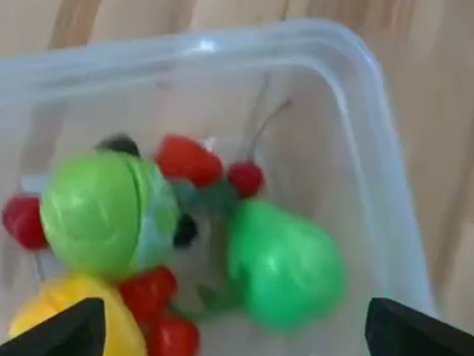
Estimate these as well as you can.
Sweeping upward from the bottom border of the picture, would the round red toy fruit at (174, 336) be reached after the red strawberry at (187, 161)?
No.
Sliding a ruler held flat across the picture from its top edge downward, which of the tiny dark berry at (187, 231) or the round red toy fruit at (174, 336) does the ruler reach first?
The tiny dark berry.
